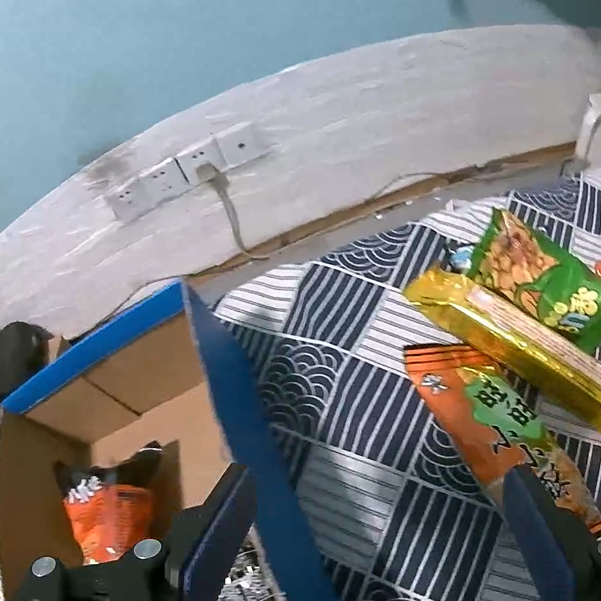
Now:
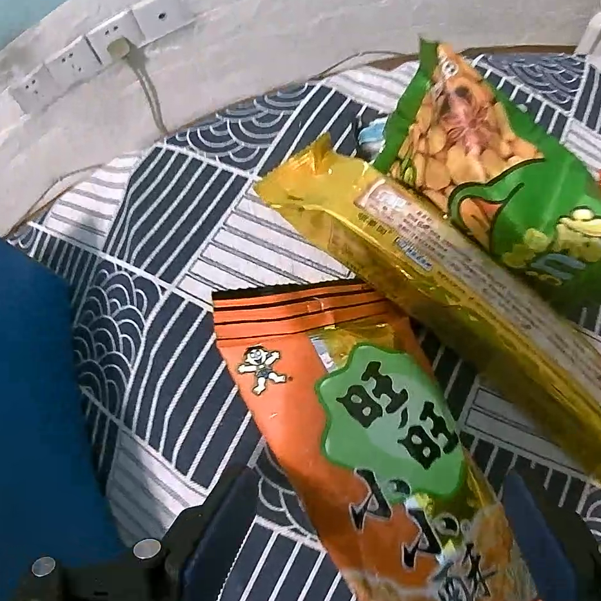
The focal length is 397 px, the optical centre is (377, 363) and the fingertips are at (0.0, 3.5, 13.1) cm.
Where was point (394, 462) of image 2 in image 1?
[507, 423]
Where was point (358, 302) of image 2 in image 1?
[470, 355]
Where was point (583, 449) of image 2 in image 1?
out of view
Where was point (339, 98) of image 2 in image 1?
[433, 233]
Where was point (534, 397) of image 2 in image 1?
[573, 398]
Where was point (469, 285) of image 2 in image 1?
[530, 337]
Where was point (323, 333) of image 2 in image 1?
[459, 368]
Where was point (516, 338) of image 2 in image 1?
[558, 362]
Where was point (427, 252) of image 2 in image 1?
[506, 322]
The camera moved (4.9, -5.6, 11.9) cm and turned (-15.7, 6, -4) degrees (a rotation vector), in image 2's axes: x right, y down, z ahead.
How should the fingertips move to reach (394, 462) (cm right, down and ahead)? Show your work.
Match in image 1: (507, 423)
Lens distortion: small
Without the rotation = (507, 423) rotated by (15.7, -6, 4) degrees = (461, 321)
Parallax in y = 321 - 462 = -141 px
Pixels from centre = 321 - 363 = -42 px
Depth = (focal length · move down - pixels from centre · move ahead) / parallax = (397 · (-5.6) - (-42) · 11.9) / (-141) = (-2223.2 - (-499.8)) / (-141) = -1723.4 / (-141) = 12.2 cm
Right of the camera = (x - centre x) · depth / focal length = (394 - 377) · 12.2 / 397 = 0.5 cm
Down from the camera = (y - centre y) · depth / focal length = (462 - 363) · 12.2 / 397 = 3.0 cm
Offset = (right, down, depth) - fingertips = (0.5, 3.0, 12.2) - (0.0, 3.5, 13.1) = (0.5, -0.5, -0.9) cm
Between the fingers? yes
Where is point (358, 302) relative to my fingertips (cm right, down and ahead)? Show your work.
Match in image 1: (470, 355)
Lens distortion: small
Without the rotation = (470, 355) rotated by (15.7, -6, 4) degrees = (434, 249)
Parallax in x = 434 - 358 = 76 px
Pixels from centre = 434 - 377 = 57 px
Depth = (focal length · move right - pixels from centre · move ahead) / parallax = (397 · 4.9 - 57 · 11.9) / 76 = (1945.3 - 678.3) / 76 = 1267 / 76 = 16.7 cm
Right of the camera = (x - centre x) · depth / focal length = (358 - 377) · 16.7 / 397 = -0.8 cm
Down from the camera = (y - centre y) · depth / focal length = (302 - 363) · 16.7 / 397 = -2.6 cm
Offset = (right, down, depth) - fingertips = (-0.8, -2.6, 16.7) - (0.0, 3.5, 13.1) = (-0.8, -6.1, 3.6) cm
Between the fingers? no
